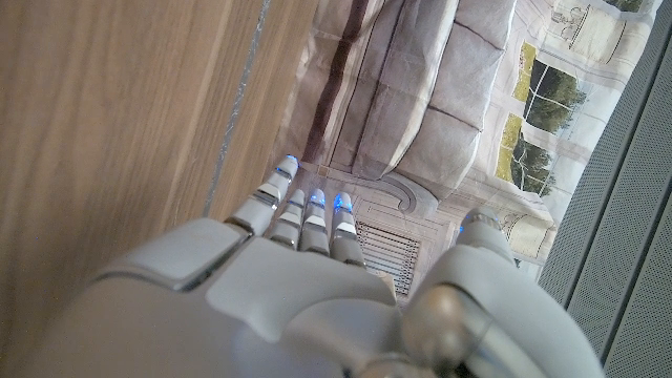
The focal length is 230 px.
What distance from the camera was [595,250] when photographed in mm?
1140

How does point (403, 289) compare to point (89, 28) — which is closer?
point (89, 28)

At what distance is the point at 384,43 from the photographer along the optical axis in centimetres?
52.3

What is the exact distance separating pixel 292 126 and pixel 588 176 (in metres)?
1.478

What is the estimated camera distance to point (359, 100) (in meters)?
0.522

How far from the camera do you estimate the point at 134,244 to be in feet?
0.655

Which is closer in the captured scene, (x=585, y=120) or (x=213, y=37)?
(x=213, y=37)

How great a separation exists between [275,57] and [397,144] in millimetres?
291

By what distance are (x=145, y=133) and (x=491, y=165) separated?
0.623m

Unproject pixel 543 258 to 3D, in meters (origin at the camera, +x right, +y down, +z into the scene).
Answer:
(0.576, 0.161, 0.665)

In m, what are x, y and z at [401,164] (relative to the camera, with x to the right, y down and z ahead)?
(0.142, -0.070, 0.540)

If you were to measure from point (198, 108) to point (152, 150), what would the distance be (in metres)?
0.063

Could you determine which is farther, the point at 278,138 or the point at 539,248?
the point at 539,248

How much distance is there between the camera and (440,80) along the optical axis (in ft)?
1.716

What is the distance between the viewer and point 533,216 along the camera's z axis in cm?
62.0

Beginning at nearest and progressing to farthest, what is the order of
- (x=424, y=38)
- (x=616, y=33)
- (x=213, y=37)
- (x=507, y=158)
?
1. (x=213, y=37)
2. (x=424, y=38)
3. (x=507, y=158)
4. (x=616, y=33)

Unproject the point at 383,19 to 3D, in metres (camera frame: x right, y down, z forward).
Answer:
(0.099, -0.372, 0.532)

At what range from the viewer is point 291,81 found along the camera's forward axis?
515 millimetres

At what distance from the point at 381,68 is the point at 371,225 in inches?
13.50

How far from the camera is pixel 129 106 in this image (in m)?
0.152

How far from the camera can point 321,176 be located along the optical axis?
0.546m

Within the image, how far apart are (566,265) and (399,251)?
3.936ft

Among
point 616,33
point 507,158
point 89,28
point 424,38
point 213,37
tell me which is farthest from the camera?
point 616,33
